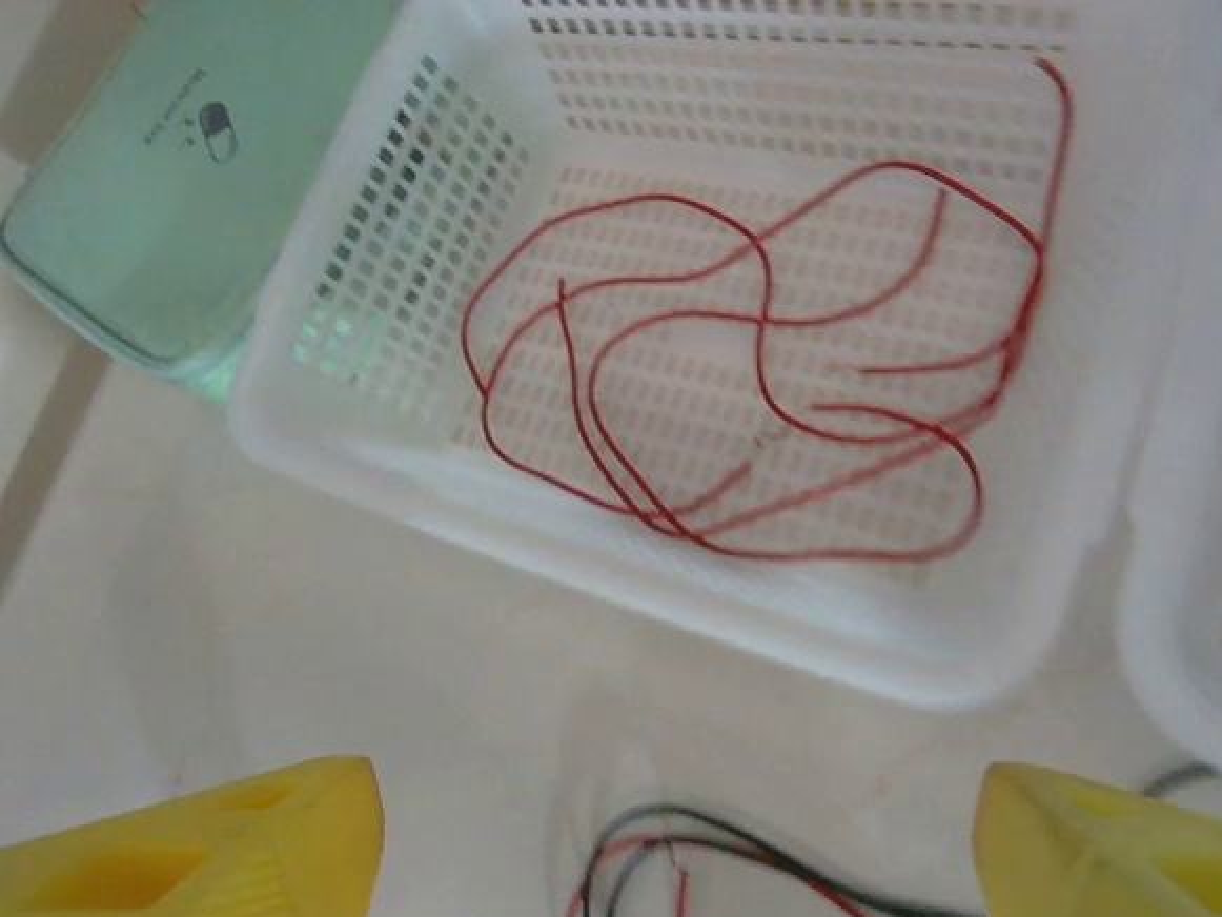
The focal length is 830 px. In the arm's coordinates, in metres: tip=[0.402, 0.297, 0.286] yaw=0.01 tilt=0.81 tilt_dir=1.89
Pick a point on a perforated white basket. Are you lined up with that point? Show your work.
Perforated white basket: pixel (501, 114)
Where the gripper would land if lowered straight down: (876, 770)
Offset right in the image: about -0.168 m
Offset up in the image: about 0.328 m
Image right, in the arm's axes = (cos(yaw), sin(yaw)) = (cos(0.01), sin(0.01)) = (1.000, 0.010)
Image up, in the arm's axes = (-sin(yaw), cos(yaw)) = (-0.010, 1.000)
Move = offset right * image right + offset up * image up = -0.168 * (1.000, 0.010) + 0.328 * (-0.010, 1.000) = (-0.171, 0.326) m
New position = tip + move = (0.402, 0.297) + (-0.171, 0.326) = (0.231, 0.623) m
Length of the move = sqrt((-0.171)^2 + 0.326^2) = 0.368 m
Lined up (within 0.02 m)? 0.368 >= 0.02, so no
